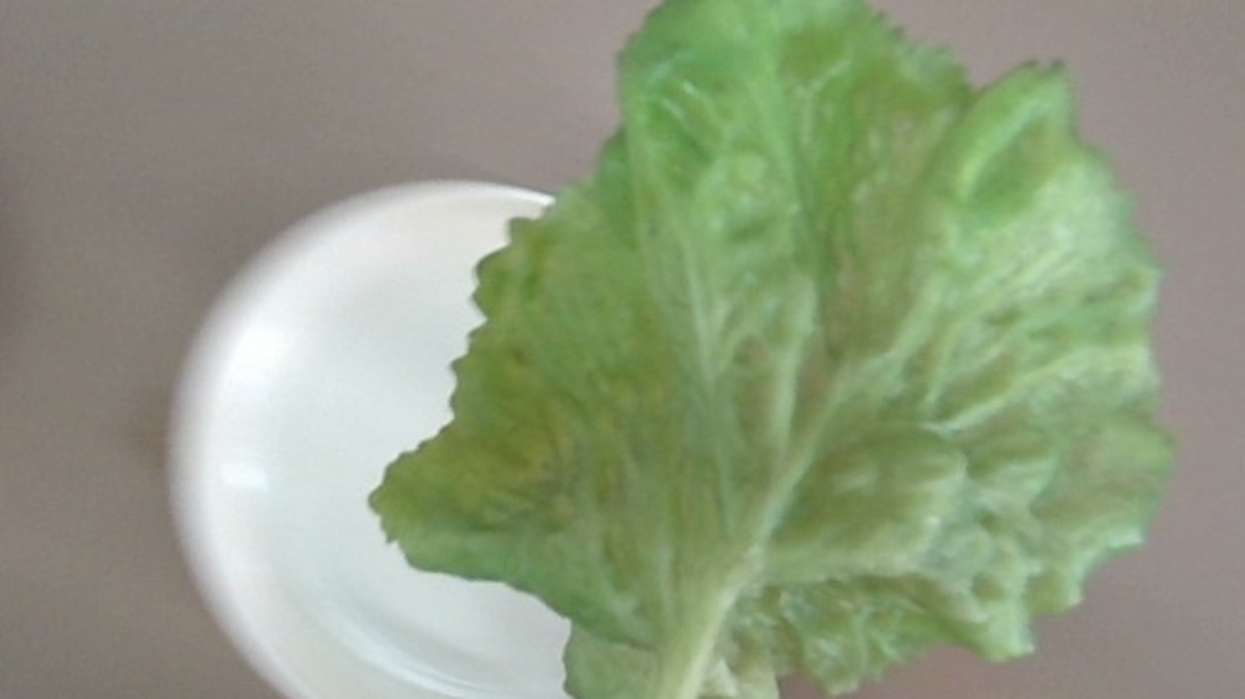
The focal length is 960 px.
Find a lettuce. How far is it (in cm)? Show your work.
Position in the image: (804, 403)
Endpoints: (535, 594), (1074, 118)
Apparent size = √((1074 − 535)² + (594 − 118)²) = 719 px
True size ≈ 10.5 cm
Depth = focal length × true size / apparent size = 960 × 10.5 / 719 = 14.0 cm
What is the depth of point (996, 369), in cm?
14.3
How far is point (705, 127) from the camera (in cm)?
12.5
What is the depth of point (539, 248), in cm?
13.4
